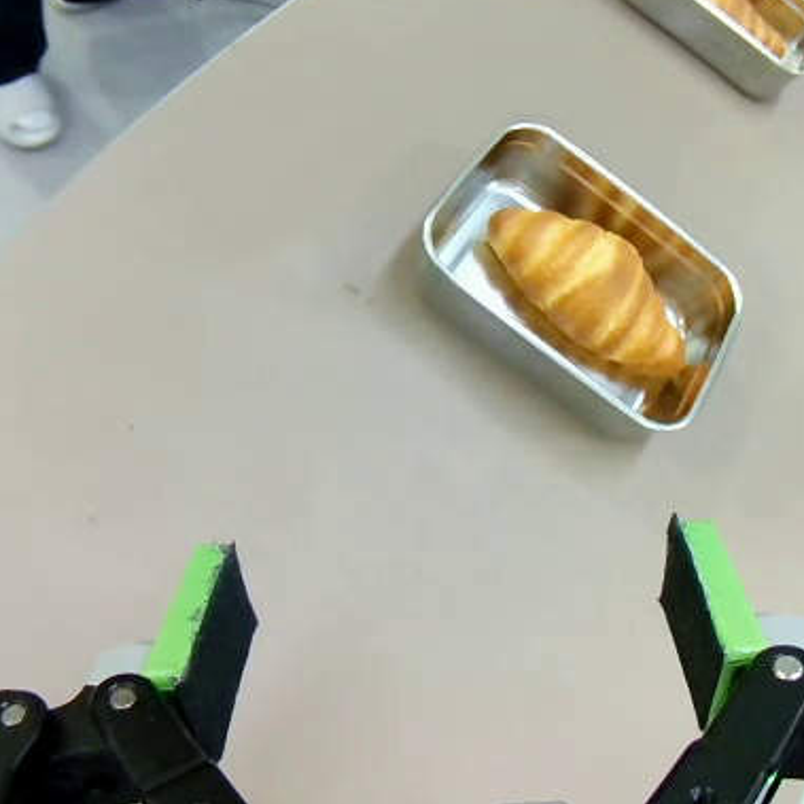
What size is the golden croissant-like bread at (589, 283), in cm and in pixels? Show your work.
Actual span ≈ 14.0 cm
Endpoints: (514, 208), (676, 370)
Span in pixels = √((676 − 514)² + (370 − 208)²) = 229 px
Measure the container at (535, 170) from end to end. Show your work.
Actual span ≈ 19.0 cm
Endpoints: (453, 186), (709, 385)
Span in pixels = √((709 − 453)² + (385 − 186)²) = 324 px
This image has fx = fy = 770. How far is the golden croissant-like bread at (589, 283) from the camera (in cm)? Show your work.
Distance from the camera = focal length × actual span ÷ span in pixels = 770 × 14.0 ÷ 229 = 47.1 cm
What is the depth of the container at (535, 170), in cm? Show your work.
Distance from the camera = focal length × actual span ÷ span in pixels = 770 × 19.0 ÷ 324 = 45.2 cm
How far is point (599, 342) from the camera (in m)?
0.441
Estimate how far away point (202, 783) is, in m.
0.077
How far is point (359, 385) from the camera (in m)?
0.419
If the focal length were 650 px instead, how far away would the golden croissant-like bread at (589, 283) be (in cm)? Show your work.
Distance from the camera = focal length × actual span ÷ span in pixels = 650 × 14.0 ÷ 229 = 39.7 cm
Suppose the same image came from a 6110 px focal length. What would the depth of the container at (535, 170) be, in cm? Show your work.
Distance from the camera = focal length × actual span ÷ span in pixels = 6110 × 19.0 ÷ 324 = 358.3 cm
